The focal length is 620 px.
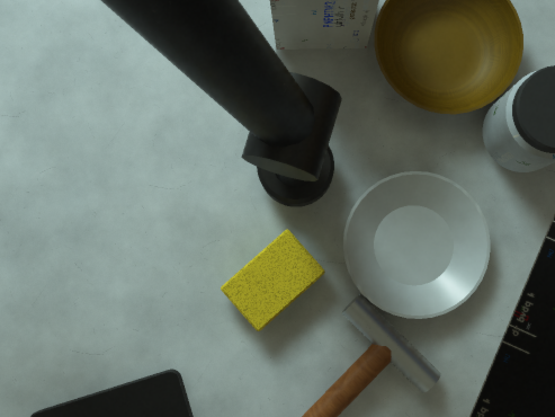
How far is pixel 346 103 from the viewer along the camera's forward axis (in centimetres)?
63.8

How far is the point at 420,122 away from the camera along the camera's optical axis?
63.2cm

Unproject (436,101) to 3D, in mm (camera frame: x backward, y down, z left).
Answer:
(-620, -107, -160)

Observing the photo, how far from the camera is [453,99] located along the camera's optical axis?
0.621m

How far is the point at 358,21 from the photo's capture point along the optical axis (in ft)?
1.892

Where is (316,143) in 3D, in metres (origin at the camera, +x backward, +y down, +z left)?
(-0.431, -0.045, -0.028)

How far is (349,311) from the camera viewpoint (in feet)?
1.938

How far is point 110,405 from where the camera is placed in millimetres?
608

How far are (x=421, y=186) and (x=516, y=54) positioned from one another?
6.28 inches

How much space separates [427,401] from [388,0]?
0.398 metres

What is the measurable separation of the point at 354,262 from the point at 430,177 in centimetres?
11.3

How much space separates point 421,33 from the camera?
638 mm

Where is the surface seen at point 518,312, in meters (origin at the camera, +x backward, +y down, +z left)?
(-1.357, 0.235, -0.544)

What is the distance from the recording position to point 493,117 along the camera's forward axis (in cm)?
58.6

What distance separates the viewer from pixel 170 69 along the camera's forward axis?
25.61 inches

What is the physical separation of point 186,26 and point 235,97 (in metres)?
0.076
